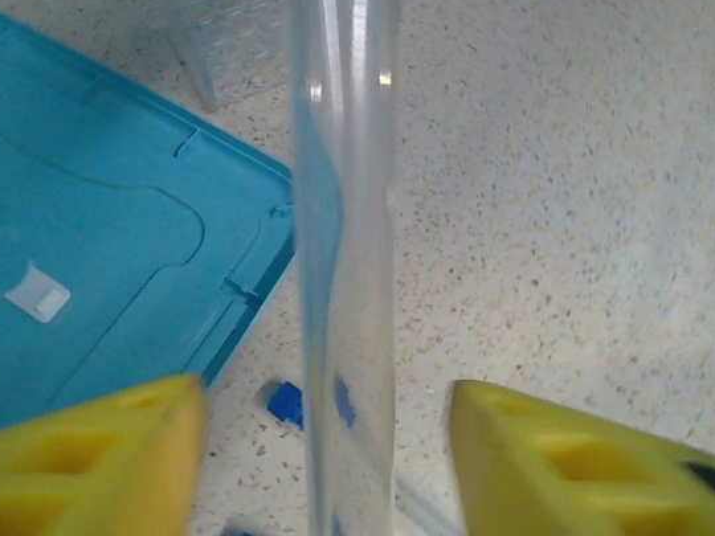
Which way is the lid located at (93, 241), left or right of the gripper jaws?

Hmm, left.

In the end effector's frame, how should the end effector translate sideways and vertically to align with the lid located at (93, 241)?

Go 11.9 centimeters left and 5.8 centimeters down.

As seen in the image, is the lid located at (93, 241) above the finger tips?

Yes.

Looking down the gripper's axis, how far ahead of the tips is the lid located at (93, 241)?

About 15.9 centimeters, forward only.

